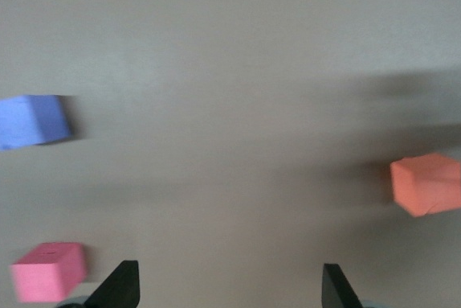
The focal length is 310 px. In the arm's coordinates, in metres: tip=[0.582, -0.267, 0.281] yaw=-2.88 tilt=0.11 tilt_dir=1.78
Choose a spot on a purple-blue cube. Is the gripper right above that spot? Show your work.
Purple-blue cube: pixel (30, 121)
Spot straight below the gripper: (244, 168)
Error right in the image ≈ -0.257 m
Error up in the image ≈ 0.074 m
Image right, in the arm's axes = (cos(yaw), sin(yaw)) = (cos(-2.88), sin(-2.88)) = (-0.966, -0.259)
Image up, in the arm's axes = (-sin(yaw), cos(yaw)) = (0.259, -0.966)
Move = error right × image right + error up × image up = -0.257 × (-0.966, -0.259) + 0.074 × (0.259, -0.966) = (0.267, -0.005) m
New position = tip + move = (0.582, -0.267) + (0.267, -0.005) = (0.849, -0.272) m
Length of the move = √(0.267² + (-0.005)²) = 0.267 m
Lined up (within 0.02 m)? 0.267 ≥ 0.02, so no
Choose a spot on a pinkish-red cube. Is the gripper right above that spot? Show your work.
Pinkish-red cube: pixel (48, 270)
Spot straight below the gripper: (244, 168)
Error right in the image ≈ -0.268 m
Error up in the image ≈ -0.127 m
Image right, in the arm's axes = (cos(yaw), sin(yaw)) = (cos(-2.88), sin(-2.88)) = (-0.966, -0.259)
Image up, in the arm's axes = (-sin(yaw), cos(yaw)) = (0.259, -0.966)
Move = error right × image right + error up × image up = -0.268 × (-0.966, -0.259) + (-0.127) × (0.259, -0.966) = (0.226, 0.192) m
New position = tip + move = (0.582, -0.267) + (0.226, 0.192) = (0.808, -0.075) m
Length of the move = √(0.226² + 0.192²) = 0.297 m
Lined up (within 0.02 m)? 0.297 ≥ 0.02, so no
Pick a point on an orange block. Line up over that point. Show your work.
Orange block: pixel (427, 184)
Spot straight below the gripper: (244, 168)
Error right in the image ≈ 0.228 m
Error up in the image ≈ -0.011 m
Image right, in the arm's axes = (cos(yaw), sin(yaw)) = (cos(-2.88), sin(-2.88)) = (-0.966, -0.259)
Image up, in the arm's axes = (-sin(yaw), cos(yaw)) = (0.259, -0.966)
Move = error right × image right + error up × image up = 0.228 × (-0.966, -0.259) + (-0.011) × (0.259, -0.966) = (-0.223, -0.048) m
New position = tip + move = (0.582, -0.267) + (-0.223, -0.048) = (0.359, -0.315) m
Length of the move = √((-0.223)² + (-0.048)²) = 0.228 m
Lined up before moving (within 0.02 m)? 0.228 ≥ 0.02, so no
